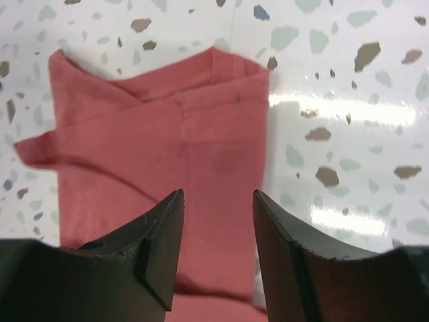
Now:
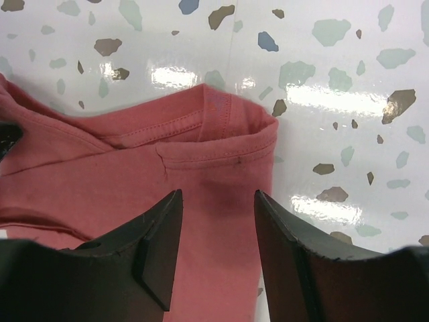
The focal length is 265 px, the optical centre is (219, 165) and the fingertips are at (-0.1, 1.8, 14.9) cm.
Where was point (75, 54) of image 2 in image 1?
[116, 32]
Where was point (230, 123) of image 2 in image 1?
[233, 75]
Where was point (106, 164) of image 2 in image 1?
[137, 114]
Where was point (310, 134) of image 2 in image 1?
[297, 83]
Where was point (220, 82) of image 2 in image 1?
[226, 47]
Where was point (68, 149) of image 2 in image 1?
[108, 105]
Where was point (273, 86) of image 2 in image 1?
[266, 47]
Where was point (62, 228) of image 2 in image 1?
[101, 170]
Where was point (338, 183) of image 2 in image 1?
[323, 123]
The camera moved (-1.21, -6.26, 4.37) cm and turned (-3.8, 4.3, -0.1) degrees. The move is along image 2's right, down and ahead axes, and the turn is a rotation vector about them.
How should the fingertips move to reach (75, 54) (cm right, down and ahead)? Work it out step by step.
In image 1: (116, 32)
Lens distortion: small
Corrected for the turn = (116, 32) rotated by (3.8, -4.3, 0.1) degrees = (88, 4)
Parallax in y = 4 - 54 = -50 px
Pixels from centre = 4 - 165 = -161 px
Depth = (focal length * move down - pixels from centre * move ahead) / parallax = (265 * (-6.26) - (-161) * 4.37) / (-50) = (-1658.9 - (-703.57)) / (-50) = -955.33 / (-50) = 19.1 cm
Right of the camera: about -10.6 cm
Down from the camera: about -8.1 cm
Offset = (right, down, depth) - fingertips = (-10.6, -8.1, 19.1) - (-0.1, 1.8, 14.9) = (-10.5, -9.9, 4.2) cm
Is that point where the fingertips would close? no
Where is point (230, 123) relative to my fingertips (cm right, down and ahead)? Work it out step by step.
In image 1: (233, 75)
Lens distortion: small
Corrected for the turn = (233, 75) rotated by (3.8, -4.3, 0.1) degrees = (213, 55)
Parallax in y = 55 - 123 = -68 px
Pixels from centre = 55 - 165 = -110 px
Depth = (focal length * move down - pixels from centre * move ahead) / parallax = (265 * (-6.26) - (-110) * 4.37) / (-68) = (-1658.9 - (-480.7)) / (-68) = -1178.2 / (-68) = 17.3 cm
Right of the camera = (x - centre x) * depth / focal length = (230 - 219) * 17.3 / 265 = 0.7 cm
Down from the camera = (y - centre y) * depth / focal length = (123 - 165) * 17.3 / 265 = -2.7 cm
Offset = (right, down, depth) - fingertips = (0.7, -2.7, 17.3) - (-0.1, 1.8, 14.9) = (0.8, -4.5, 2.4) cm
Is that point where the fingertips would close? no
